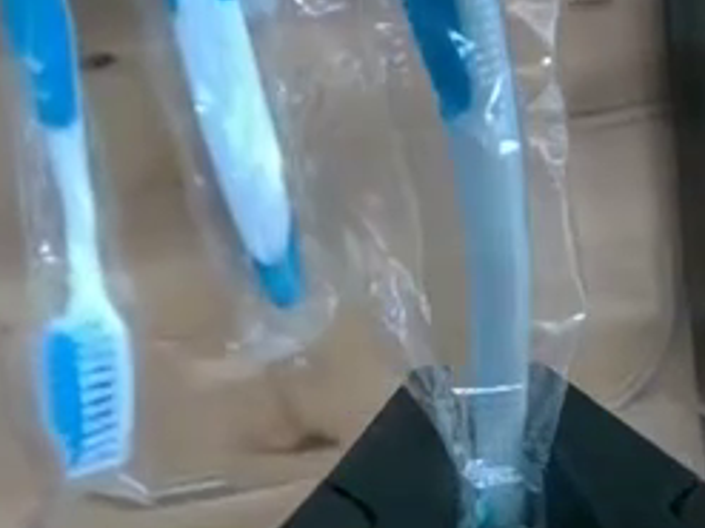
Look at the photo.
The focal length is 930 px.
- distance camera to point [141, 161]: 7.2 inches
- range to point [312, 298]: 7.5 inches
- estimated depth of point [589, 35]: 7.7 inches
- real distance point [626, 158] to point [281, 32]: 3.1 inches
